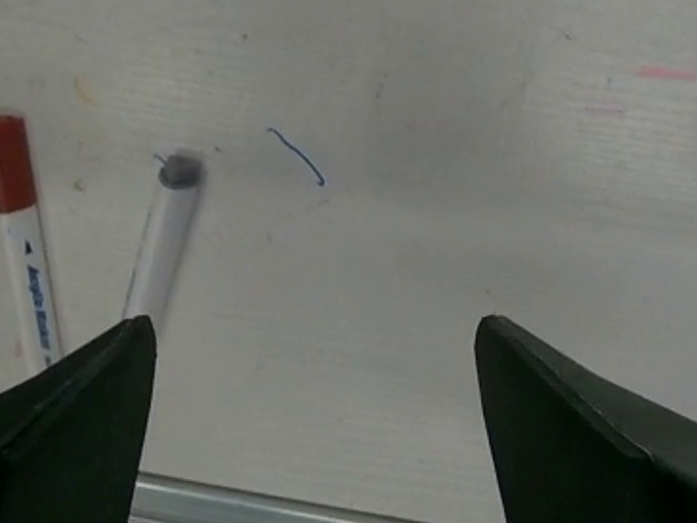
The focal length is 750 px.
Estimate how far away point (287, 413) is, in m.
0.265
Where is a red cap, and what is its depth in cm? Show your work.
Position in the image: (10, 167)
Opposite edges: (1, 114), (17, 208)
Apparent size = sqrt((17 - 1)^2 + (208 - 114)^2) = 95 px
True size: about 3.2 cm
Distance from the camera = focal length * true size / apparent size = 750 * 3.2 / 95 = 25.3 cm
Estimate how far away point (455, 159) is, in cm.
22.4
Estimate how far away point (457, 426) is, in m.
0.256
